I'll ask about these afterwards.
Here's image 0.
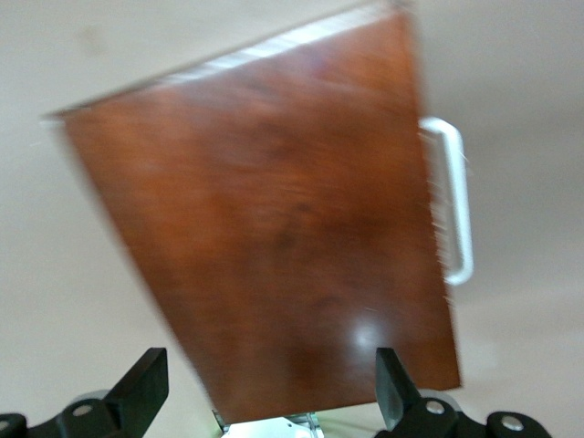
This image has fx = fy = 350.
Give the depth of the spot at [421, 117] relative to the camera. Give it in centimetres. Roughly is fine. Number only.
24
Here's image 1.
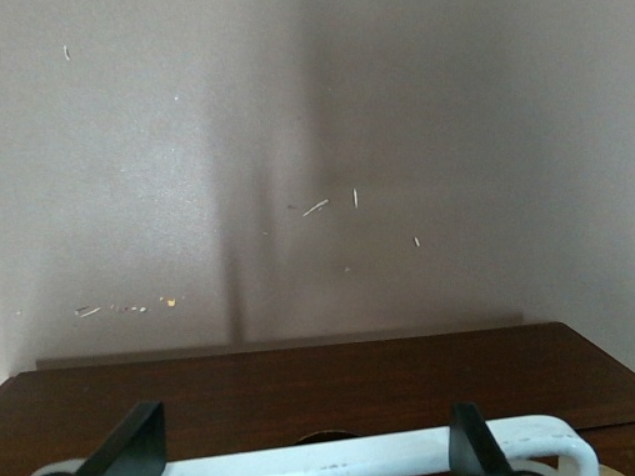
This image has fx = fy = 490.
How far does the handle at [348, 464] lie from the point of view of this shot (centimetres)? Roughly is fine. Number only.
14
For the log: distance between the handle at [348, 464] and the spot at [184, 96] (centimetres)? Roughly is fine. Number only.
20
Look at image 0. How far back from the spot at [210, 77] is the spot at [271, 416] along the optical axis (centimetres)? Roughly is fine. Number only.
14
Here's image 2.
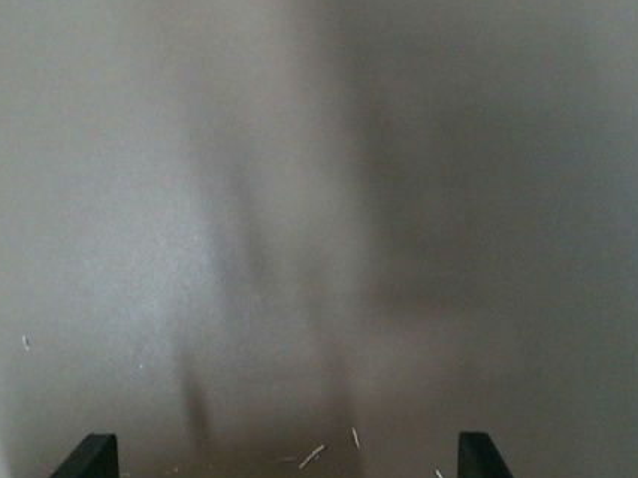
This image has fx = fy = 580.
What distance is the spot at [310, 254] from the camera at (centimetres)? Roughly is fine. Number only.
28
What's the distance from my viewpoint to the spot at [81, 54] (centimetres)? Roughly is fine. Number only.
27
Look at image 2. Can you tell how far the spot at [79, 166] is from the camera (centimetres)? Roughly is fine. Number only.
27
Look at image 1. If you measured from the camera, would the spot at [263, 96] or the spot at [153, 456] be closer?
spot at [153, 456]
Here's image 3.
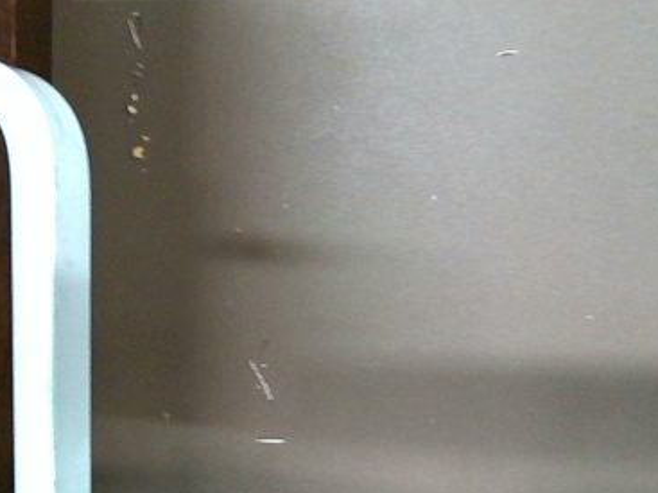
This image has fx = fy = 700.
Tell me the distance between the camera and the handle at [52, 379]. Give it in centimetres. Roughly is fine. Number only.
11
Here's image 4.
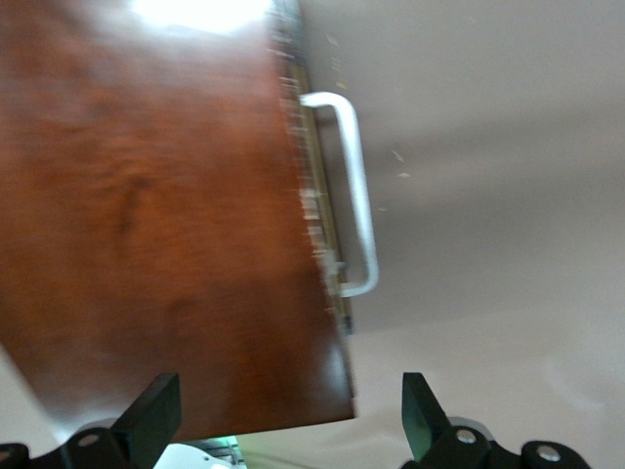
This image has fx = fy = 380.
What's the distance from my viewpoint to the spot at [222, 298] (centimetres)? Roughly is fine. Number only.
27
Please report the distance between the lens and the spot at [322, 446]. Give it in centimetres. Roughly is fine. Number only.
63
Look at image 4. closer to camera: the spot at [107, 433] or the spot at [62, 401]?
spot at [107, 433]
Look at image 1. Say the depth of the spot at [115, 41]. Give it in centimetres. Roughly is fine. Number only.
25
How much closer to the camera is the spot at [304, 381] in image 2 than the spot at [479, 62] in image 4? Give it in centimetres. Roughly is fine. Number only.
10
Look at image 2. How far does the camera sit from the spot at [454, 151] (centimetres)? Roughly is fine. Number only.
28
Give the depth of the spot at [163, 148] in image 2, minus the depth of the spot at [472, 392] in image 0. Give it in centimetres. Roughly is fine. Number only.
-35
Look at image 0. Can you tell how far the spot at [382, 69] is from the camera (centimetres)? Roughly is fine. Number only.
23
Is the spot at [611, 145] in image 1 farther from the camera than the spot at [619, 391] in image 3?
yes
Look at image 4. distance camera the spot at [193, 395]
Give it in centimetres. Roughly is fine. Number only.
31
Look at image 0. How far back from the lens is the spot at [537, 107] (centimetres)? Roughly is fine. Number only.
42
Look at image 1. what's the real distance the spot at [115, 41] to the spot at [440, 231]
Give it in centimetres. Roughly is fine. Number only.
21
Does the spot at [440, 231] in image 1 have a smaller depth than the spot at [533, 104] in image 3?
no
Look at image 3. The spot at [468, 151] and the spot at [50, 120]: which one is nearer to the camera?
spot at [50, 120]
